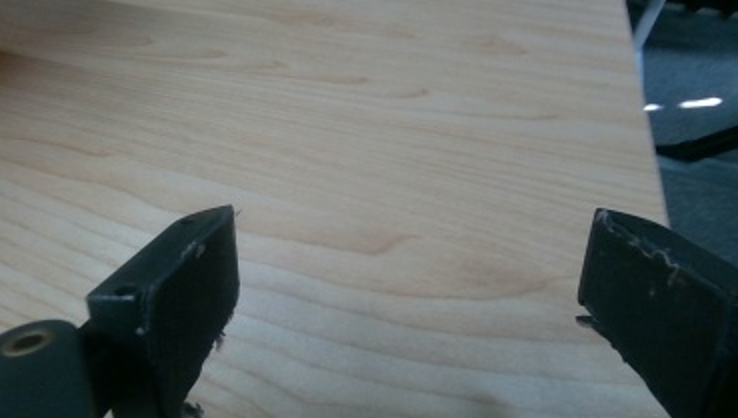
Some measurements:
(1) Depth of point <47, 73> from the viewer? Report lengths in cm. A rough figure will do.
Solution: Depth: 23 centimeters.
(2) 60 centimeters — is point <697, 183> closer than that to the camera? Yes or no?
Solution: No.
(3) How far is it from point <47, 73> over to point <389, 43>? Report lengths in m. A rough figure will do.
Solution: Looks like 0.19 meters.
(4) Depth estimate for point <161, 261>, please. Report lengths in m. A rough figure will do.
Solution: Looks like 0.07 meters.
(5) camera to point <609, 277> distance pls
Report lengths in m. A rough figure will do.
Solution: 0.09 meters or so.
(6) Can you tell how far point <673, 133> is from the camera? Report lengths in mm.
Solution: About 1296 millimeters from the camera.
